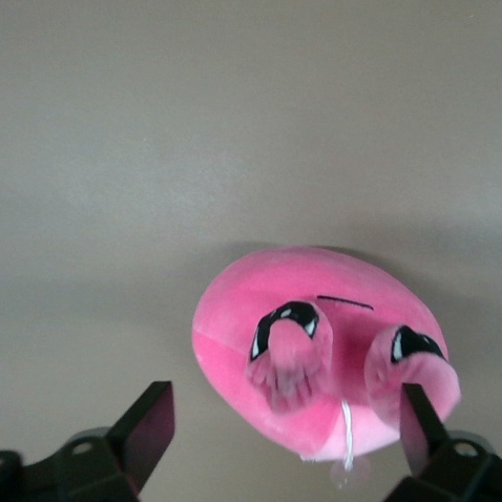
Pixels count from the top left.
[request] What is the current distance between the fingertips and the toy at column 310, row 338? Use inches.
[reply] about 1.9 inches
